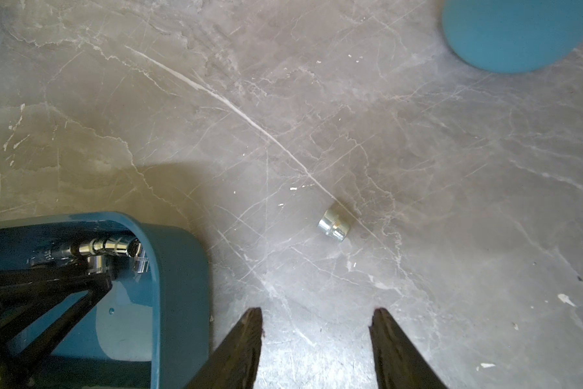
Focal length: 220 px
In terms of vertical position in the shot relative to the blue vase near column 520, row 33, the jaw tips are further down.
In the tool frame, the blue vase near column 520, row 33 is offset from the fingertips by 0.135 metres to the right, 0.113 metres up and 0.109 metres forward.
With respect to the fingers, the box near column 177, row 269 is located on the left.
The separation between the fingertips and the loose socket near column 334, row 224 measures 0.084 metres.
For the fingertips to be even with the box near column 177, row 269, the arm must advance 0.056 metres.
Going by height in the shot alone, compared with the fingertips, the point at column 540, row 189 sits higher.
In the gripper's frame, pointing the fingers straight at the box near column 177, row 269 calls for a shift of 0.097 metres to the left and 0.028 metres down.
